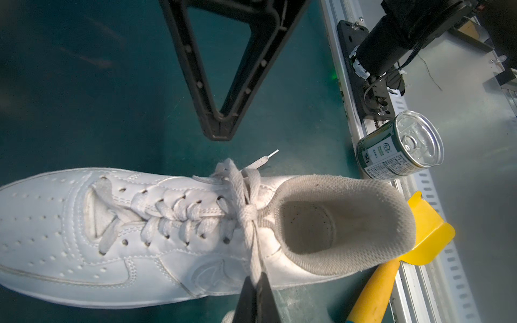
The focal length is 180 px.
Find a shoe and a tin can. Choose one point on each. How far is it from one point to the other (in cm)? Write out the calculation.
Shoe: at (112, 238), depth ≈ 10.5 cm
Tin can: at (402, 148), depth ≈ 21.1 cm
Gap across the image ≈ 26.2 cm
Depth gap = 21.1 - 10.5 = 10.6 cm
Distance = √(gap across the image² + depth gap²) = √(26.2² + 10.6²) = 28.3 cm
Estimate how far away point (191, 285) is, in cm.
11.7
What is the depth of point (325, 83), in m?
0.30
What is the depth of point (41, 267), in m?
0.10
